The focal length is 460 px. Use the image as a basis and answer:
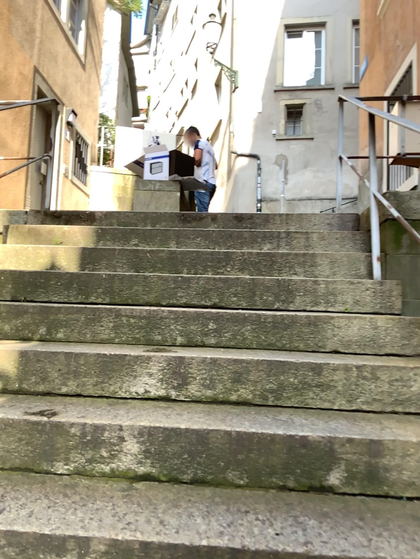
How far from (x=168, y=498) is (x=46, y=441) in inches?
16.8

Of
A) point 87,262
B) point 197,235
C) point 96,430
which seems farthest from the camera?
point 197,235

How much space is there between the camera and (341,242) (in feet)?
9.10

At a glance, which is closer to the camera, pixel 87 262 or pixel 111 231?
pixel 87 262

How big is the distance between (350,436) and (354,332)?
0.73 metres

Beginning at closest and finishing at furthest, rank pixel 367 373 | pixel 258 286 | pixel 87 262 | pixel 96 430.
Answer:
1. pixel 96 430
2. pixel 367 373
3. pixel 258 286
4. pixel 87 262

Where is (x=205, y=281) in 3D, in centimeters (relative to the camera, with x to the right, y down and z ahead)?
(-3, 2, 243)

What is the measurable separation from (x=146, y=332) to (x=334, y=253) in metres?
1.24

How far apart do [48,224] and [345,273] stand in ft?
6.54

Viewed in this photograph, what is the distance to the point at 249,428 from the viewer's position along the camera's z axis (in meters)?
1.36

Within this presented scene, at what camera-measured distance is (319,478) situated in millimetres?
1328

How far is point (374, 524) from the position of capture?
1138 millimetres

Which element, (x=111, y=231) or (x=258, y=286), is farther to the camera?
(x=111, y=231)

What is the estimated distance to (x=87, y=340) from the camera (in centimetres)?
197

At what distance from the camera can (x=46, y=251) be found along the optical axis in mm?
2748

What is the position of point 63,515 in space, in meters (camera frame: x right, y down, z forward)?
(-0.36, 0.58, 1.13)

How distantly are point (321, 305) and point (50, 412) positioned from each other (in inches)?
51.3

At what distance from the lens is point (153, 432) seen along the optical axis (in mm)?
1374

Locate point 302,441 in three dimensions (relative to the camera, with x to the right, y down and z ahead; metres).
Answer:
(0.26, 0.47, 1.34)

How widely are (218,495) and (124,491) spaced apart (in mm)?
259

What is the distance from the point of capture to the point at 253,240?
287 centimetres

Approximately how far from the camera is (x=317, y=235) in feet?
9.43

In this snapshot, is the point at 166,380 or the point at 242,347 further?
the point at 242,347
